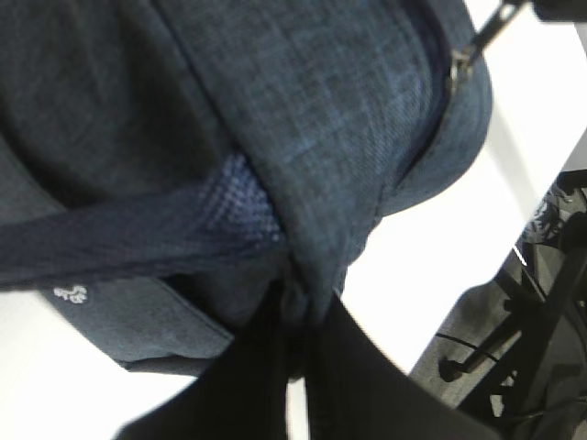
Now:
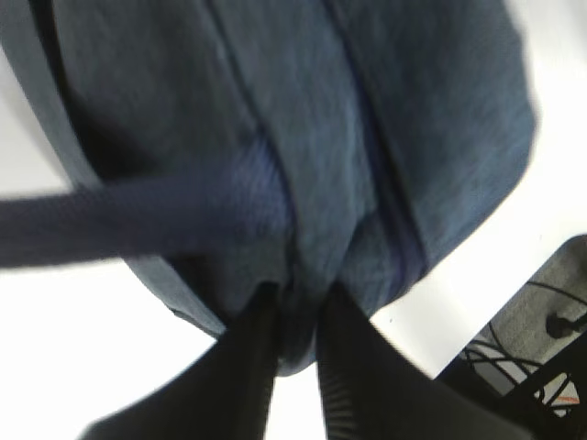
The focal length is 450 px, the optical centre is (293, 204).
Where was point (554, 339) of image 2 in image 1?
[447, 383]
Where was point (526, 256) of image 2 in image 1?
[433, 309]
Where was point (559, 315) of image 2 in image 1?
[448, 359]
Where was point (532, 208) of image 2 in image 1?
[433, 263]
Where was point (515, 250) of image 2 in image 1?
[423, 304]
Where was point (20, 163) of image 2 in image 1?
out of view
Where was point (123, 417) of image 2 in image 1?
on the gripper
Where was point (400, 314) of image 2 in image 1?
hidden
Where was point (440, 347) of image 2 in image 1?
hidden
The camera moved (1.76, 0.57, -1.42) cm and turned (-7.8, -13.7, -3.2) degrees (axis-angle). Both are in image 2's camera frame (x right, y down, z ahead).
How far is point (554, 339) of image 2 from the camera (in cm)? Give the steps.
In image 1: (447, 383)
Lens distortion: small
Without the rotation = (447, 383) rotated by (7.8, 13.7, 3.2) degrees = (560, 343)
Disparity in x = 560 - 554 = 6 px, too small to triangulate
Depth by eye ~ 144.0 cm
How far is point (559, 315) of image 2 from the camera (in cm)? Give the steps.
In image 1: (448, 359)
Lens distortion: small
Without the rotation = (448, 359) rotated by (7.8, 13.7, 3.2) degrees = (564, 319)
Disparity in x = 564 - 559 = 5 px, too small to triangulate
Depth by eye ~ 143.8 cm
